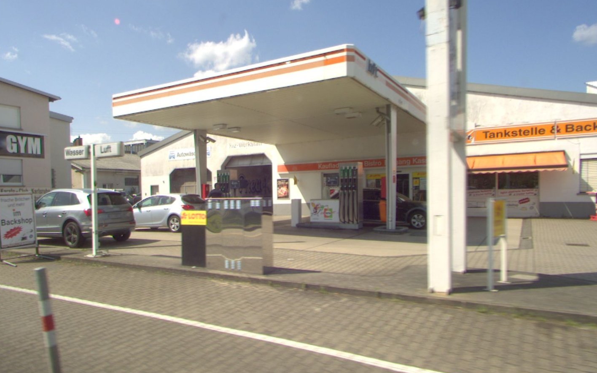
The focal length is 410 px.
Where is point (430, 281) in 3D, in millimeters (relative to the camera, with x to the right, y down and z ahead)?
(1946, 1364, 6317)

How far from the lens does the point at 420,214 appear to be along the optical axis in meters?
15.9

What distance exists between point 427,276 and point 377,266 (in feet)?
5.71

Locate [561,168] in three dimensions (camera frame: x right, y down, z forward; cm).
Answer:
(1042, -66, 1760)

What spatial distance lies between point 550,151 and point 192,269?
17792 mm

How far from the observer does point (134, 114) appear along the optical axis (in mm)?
14471

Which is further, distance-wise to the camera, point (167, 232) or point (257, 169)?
point (257, 169)

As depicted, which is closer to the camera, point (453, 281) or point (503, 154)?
point (453, 281)

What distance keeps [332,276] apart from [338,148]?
17.5 meters

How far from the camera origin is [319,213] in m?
15.9

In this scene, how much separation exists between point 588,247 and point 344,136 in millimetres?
12838

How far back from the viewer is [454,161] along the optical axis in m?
6.64

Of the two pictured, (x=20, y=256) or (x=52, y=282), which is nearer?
(x=52, y=282)

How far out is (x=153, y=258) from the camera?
28.0 ft

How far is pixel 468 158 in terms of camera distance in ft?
22.6

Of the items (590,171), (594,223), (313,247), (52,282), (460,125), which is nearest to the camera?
(460,125)

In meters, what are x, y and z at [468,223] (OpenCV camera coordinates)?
(2.68, 0.57, 6.87)

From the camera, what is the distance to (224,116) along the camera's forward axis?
1576 cm

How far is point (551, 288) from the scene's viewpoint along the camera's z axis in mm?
5812

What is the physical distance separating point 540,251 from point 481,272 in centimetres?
455

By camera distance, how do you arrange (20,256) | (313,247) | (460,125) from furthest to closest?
(313,247)
(20,256)
(460,125)

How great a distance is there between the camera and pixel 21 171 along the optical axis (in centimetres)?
2296

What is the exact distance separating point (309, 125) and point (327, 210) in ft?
14.5
